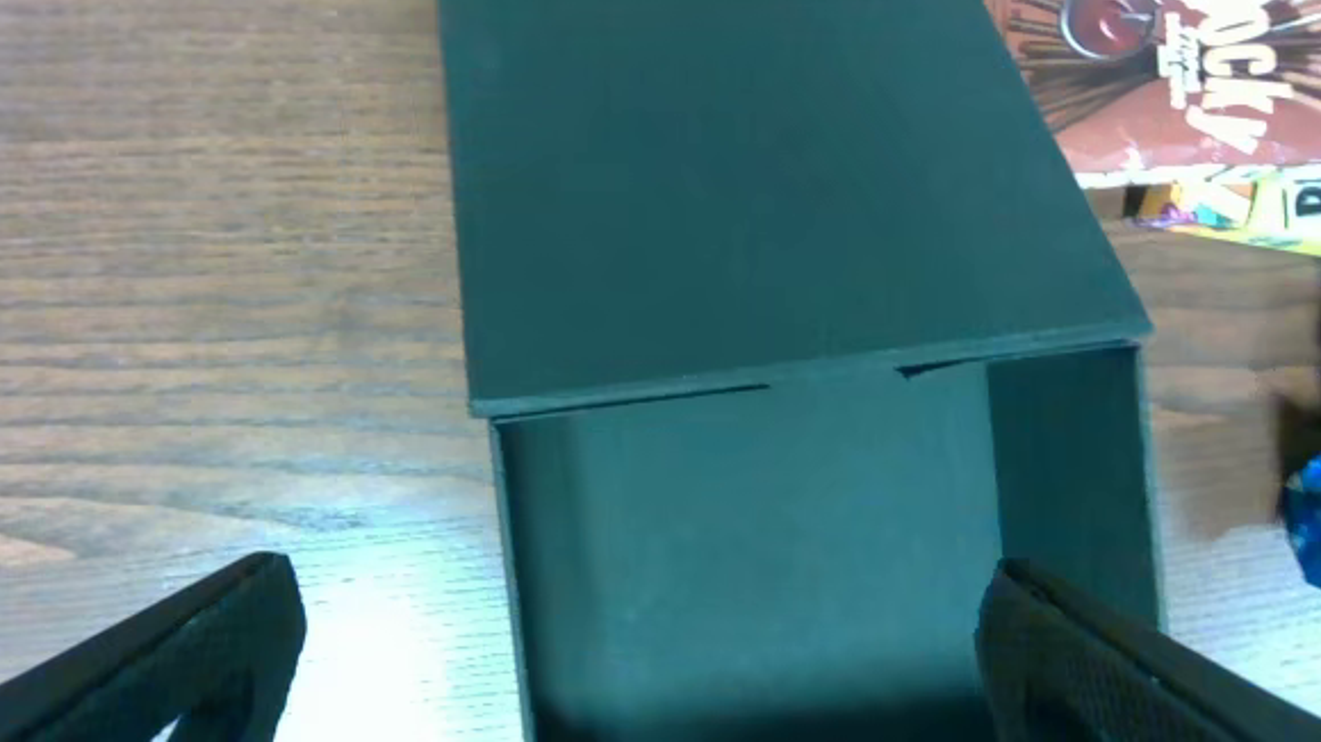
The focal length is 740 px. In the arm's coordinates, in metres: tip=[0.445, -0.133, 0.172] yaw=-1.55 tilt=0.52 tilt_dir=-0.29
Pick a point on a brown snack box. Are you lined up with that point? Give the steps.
Brown snack box: pixel (1187, 62)
Where the gripper would land: (549, 441)
Offset right in the image ≈ 0.240 m
Offset up in the image ≈ 0.146 m
Image right, in the arm's axes = (cos(yaw), sin(yaw)) = (cos(-1.55), sin(-1.55)) = (0.021, -1.000)
Image up, in the arm's axes = (-sin(yaw), cos(yaw)) = (1.000, 0.021)
Move = offset right × image right + offset up × image up = 0.240 × (0.021, -1.000) + 0.146 × (1.000, 0.021) = (0.151, -0.237) m
Target = tip + move = (0.445, -0.133) + (0.151, -0.237) = (0.596, -0.370) m
Distance to move = √(0.151² + (-0.237)²) = 0.281 m
Lined up (within 0.02 m)? 0.281 ≥ 0.02, so no
